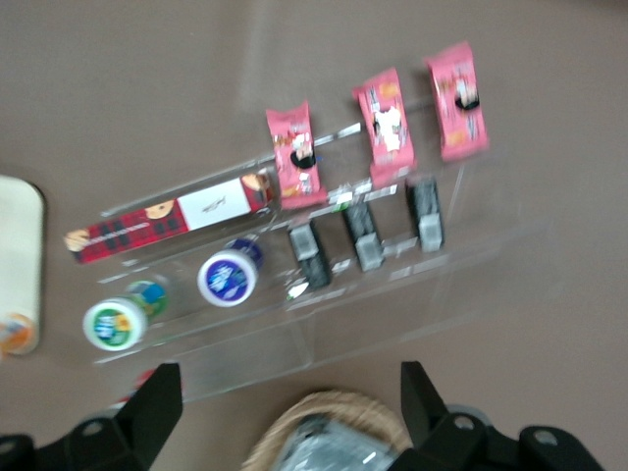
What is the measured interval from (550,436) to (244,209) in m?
0.373

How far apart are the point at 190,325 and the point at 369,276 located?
0.902 feet

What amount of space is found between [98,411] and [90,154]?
40.4 cm

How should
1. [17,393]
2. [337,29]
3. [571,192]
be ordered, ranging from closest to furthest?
[337,29], [571,192], [17,393]

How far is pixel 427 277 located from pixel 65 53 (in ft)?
1.932

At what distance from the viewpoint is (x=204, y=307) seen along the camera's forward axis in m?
0.553

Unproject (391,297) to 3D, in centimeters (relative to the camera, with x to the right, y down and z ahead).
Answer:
(10.7, 9.1, 55.9)

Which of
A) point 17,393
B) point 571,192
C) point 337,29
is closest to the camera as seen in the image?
point 337,29

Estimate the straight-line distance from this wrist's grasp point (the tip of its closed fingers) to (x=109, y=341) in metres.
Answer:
0.326

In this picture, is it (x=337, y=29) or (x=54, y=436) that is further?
(x=54, y=436)

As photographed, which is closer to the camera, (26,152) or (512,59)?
(512,59)

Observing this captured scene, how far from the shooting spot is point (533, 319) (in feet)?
1.839

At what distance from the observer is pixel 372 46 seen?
0.497 m

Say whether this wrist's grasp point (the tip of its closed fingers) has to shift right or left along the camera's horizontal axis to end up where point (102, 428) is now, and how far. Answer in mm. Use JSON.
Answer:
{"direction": "left", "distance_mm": 46}

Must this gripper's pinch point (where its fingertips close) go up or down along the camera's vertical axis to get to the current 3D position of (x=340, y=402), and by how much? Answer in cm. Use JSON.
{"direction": "down", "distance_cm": 18.6}

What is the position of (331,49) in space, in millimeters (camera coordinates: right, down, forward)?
(17, -247, 499)

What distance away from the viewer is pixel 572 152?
51.6 centimetres

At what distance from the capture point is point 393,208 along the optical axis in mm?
533

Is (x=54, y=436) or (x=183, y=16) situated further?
(x=54, y=436)

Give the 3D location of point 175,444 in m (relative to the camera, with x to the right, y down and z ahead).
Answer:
(-0.232, 0.338, 0.609)

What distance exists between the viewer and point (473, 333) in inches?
22.30

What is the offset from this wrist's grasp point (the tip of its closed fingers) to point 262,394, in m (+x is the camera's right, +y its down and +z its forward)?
(-0.078, 0.196, 0.435)

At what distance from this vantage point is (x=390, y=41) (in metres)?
0.496

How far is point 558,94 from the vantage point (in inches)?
19.82

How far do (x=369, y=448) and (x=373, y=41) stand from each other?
0.551 meters

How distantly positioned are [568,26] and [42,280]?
2.682 ft

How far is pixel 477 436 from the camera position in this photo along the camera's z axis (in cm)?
9.0
